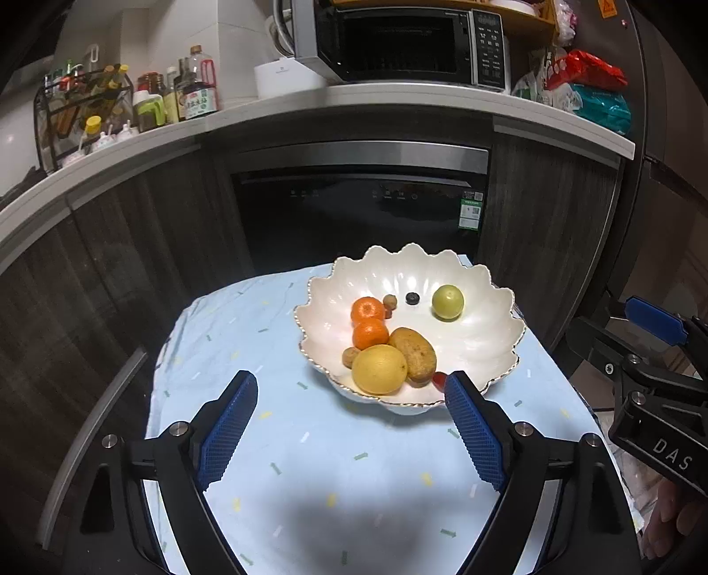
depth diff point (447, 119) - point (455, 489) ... 19cm
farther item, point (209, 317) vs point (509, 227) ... point (509, 227)
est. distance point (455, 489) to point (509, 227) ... 50cm
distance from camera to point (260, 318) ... 41cm
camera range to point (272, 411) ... 29cm
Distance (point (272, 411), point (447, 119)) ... 55cm
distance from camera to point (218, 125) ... 47cm
